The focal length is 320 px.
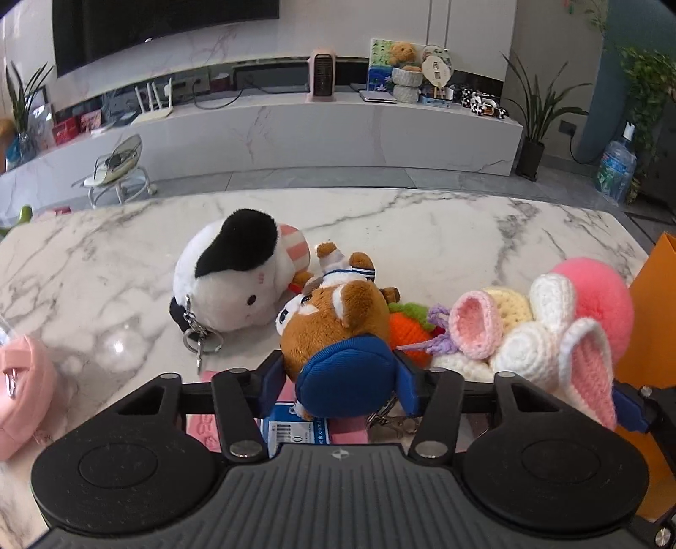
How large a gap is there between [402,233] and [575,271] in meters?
0.194

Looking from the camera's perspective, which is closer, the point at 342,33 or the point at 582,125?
the point at 342,33

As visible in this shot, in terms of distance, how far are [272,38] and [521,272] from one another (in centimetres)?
144.8

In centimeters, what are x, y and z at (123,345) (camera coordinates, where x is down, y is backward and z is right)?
(5.0, -20.6, -17.5)

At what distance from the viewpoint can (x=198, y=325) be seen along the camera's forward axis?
188 mm

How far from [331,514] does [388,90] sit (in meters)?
1.588

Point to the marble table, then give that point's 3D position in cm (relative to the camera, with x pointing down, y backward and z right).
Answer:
[443, 235], at (-5.1, -32.3, 11.0)

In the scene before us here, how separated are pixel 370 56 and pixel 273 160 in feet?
2.232

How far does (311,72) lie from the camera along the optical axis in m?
1.045

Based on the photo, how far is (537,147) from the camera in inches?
52.39

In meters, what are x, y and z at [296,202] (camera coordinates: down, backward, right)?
(-0.093, -0.355, -0.051)

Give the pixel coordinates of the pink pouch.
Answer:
(23, 396)

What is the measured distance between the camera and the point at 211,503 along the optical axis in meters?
0.045

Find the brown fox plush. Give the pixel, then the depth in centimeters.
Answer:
(338, 315), 12.9 centimeters

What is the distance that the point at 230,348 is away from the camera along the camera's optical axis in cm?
21.5

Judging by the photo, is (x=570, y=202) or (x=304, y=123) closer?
(x=304, y=123)

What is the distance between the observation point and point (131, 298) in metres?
0.241

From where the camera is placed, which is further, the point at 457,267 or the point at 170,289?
the point at 457,267

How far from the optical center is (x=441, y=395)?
0.084m

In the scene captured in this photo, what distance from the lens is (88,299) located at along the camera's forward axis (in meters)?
0.236
